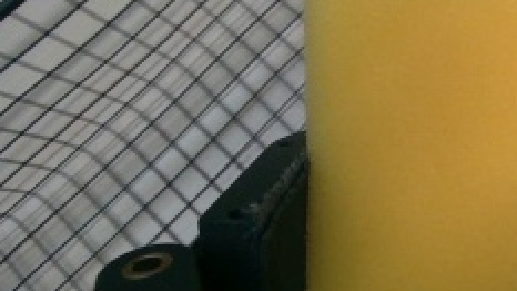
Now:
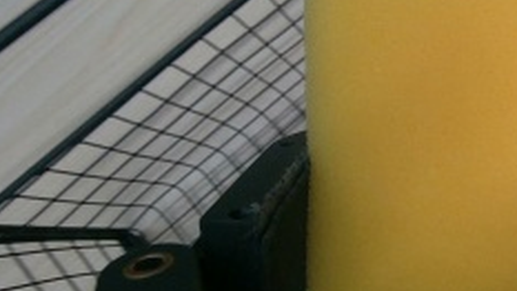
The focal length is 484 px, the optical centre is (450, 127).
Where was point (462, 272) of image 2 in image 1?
moved
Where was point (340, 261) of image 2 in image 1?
moved
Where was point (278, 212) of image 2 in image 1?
on the gripper
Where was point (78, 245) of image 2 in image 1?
out of view
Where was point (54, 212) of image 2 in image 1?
out of view
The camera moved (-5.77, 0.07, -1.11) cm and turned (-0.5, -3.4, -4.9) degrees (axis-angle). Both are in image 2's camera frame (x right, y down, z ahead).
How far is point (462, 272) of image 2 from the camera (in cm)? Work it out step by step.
In image 1: it moved, so can't triangulate
Depth by eye ≈ 7.8 cm
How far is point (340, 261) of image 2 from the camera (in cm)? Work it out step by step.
In image 1: it moved, so can't triangulate
Depth by eye ≈ 7.9 cm
